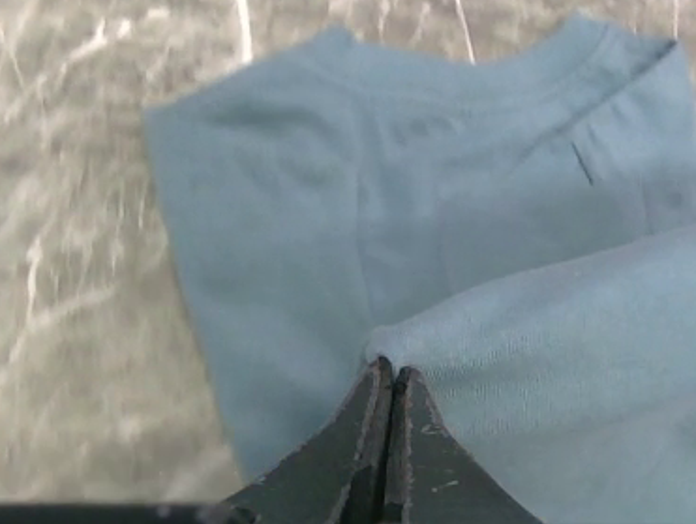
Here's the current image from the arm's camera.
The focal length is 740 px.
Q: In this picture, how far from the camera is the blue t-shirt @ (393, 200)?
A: Roughly 12.2 inches.
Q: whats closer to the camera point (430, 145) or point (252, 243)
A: Pretty sure it's point (252, 243).
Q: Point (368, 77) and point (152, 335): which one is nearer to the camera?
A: Point (152, 335) sits closer.
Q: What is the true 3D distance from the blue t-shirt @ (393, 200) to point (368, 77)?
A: approx 2.1 inches
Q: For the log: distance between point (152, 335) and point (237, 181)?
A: Somewhere around 2.6 inches.
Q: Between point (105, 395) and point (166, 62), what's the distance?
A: It's about 4.8 inches.
